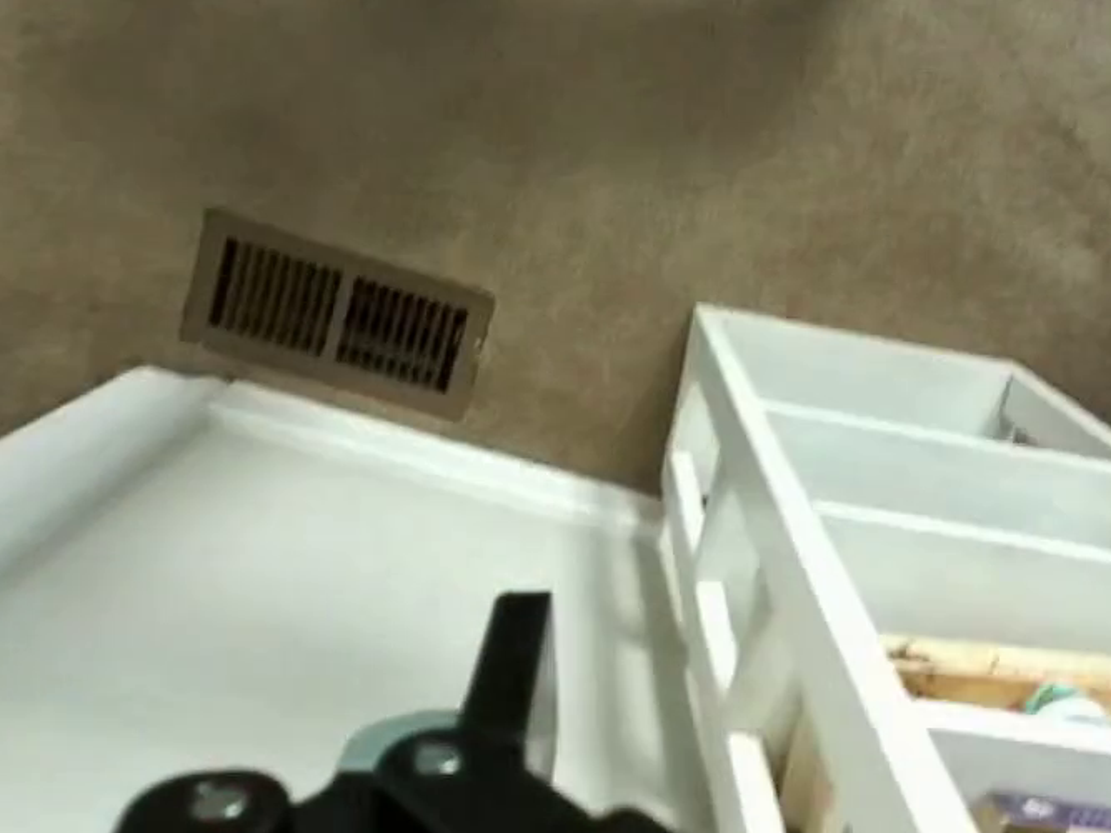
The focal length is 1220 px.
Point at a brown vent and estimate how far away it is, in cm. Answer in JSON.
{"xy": [300, 305], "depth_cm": 116.3}
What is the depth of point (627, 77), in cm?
111.9
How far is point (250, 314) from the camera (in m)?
1.161
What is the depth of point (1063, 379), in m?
1.232
